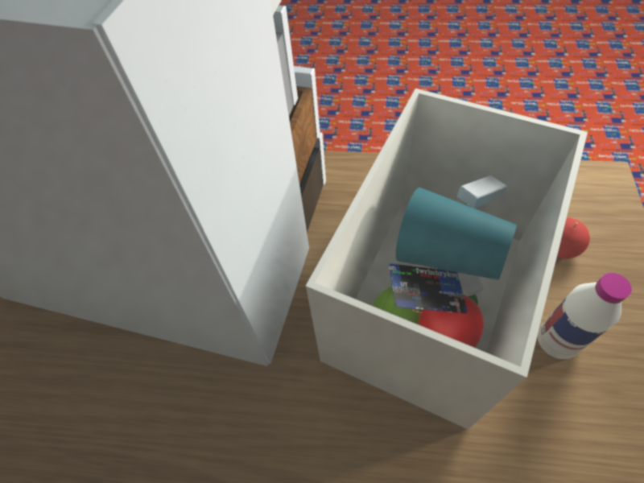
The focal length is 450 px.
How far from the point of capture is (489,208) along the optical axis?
2.148ft

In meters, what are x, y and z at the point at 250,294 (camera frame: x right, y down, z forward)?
(-0.074, 0.055, 0.468)

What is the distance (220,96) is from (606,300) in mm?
432

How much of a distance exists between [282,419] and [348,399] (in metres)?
0.09

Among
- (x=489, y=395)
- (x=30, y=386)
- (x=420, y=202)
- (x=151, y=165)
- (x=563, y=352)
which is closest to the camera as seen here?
(x=151, y=165)

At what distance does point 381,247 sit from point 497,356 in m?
0.25

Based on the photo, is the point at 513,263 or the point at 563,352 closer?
the point at 563,352

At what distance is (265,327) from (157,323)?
0.14 metres

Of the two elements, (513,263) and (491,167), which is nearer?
(491,167)

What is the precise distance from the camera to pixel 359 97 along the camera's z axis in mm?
2130

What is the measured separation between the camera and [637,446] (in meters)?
0.52

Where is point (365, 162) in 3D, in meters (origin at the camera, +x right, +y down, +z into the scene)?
(0.076, -0.140, 0.789)

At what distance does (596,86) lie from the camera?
2076 mm

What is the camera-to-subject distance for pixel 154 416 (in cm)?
57.5

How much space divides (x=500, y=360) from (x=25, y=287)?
23.13 inches

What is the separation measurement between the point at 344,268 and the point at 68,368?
415 mm

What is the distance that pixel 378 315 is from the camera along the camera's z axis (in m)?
0.40

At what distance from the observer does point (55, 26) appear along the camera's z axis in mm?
203

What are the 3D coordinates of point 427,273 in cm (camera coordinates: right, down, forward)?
(11.9, 3.6, 50.7)

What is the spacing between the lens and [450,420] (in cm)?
54.9

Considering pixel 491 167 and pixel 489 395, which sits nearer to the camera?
pixel 489 395

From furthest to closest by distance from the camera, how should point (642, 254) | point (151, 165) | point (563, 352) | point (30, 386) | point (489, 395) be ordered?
point (642, 254), point (30, 386), point (563, 352), point (489, 395), point (151, 165)

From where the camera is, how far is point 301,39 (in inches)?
94.87
